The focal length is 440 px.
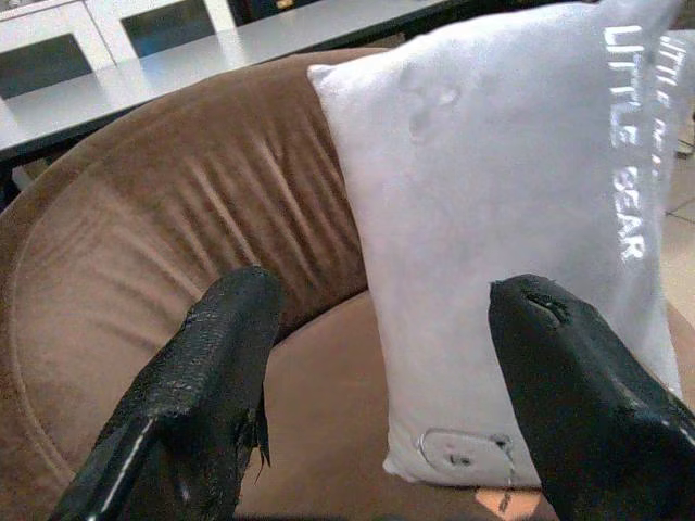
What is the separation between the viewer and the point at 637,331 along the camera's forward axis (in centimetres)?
32.0

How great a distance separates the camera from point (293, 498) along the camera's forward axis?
464 millimetres

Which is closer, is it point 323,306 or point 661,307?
point 661,307

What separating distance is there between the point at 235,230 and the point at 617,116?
0.47 metres

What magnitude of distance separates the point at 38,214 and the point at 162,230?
0.429 ft

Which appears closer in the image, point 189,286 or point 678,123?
point 678,123

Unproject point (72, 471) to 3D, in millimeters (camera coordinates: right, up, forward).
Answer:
(-242, -183, 382)

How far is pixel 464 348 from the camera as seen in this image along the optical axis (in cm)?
33.7

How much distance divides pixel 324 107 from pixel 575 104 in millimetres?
198

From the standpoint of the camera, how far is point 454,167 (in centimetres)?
31.7

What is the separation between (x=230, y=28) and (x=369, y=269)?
1098mm

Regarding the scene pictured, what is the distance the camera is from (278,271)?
0.65 meters

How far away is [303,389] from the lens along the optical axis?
58.5 centimetres

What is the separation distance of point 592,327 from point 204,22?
1405 millimetres

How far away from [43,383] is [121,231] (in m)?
0.20

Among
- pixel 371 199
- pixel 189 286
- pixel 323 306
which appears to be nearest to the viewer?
pixel 371 199

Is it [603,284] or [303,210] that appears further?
[303,210]

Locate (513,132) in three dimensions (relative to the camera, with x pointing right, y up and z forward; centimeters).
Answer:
(11.2, 8.8, 30.4)

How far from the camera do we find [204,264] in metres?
0.59

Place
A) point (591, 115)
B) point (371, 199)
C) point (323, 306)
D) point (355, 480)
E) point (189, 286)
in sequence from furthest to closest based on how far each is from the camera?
1. point (323, 306)
2. point (189, 286)
3. point (355, 480)
4. point (371, 199)
5. point (591, 115)

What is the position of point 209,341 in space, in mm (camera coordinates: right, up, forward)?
(-22, -13, 69)

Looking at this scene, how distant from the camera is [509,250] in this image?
0.31 m

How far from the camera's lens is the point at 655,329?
1.072 feet
